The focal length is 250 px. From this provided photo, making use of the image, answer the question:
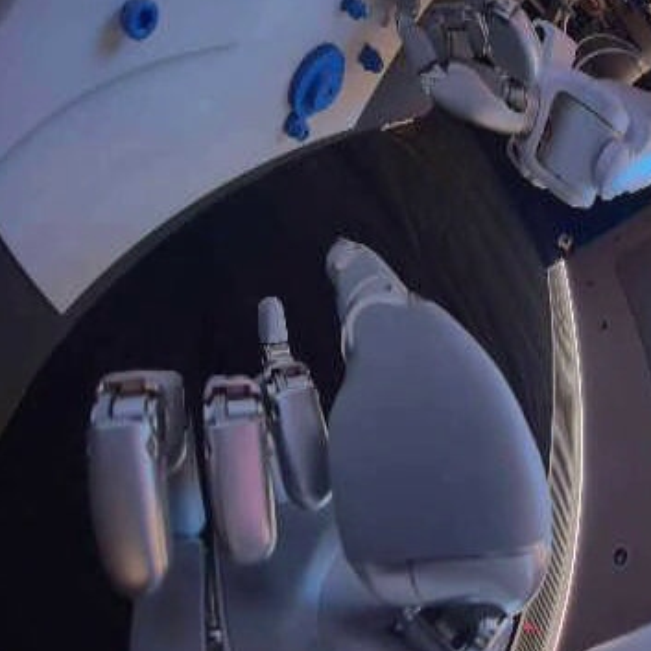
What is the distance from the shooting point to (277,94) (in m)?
0.177

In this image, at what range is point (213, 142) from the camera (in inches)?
6.44

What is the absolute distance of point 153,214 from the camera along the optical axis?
0.162 m

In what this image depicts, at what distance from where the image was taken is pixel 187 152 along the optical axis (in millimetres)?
148

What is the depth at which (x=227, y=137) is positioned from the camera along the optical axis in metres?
0.172

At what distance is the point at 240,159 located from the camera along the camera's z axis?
208mm

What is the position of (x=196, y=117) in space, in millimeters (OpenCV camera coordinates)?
(-85, -111, 132)

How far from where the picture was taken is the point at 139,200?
0.138 m

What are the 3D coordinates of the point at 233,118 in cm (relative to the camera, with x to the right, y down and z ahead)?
(-7.1, -12.7, 16.1)

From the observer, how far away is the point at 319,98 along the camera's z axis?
19.1 cm

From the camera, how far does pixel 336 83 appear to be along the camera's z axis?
191mm

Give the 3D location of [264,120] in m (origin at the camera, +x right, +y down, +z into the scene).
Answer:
(-0.055, -0.145, 0.192)
